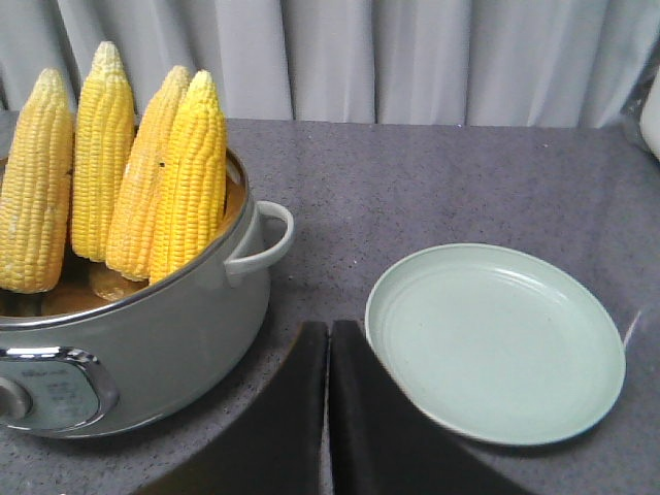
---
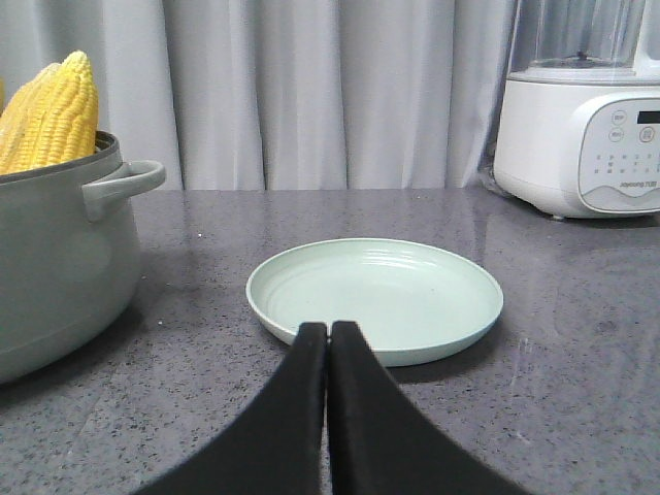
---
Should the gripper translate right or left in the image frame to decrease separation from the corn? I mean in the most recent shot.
left
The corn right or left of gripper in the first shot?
left
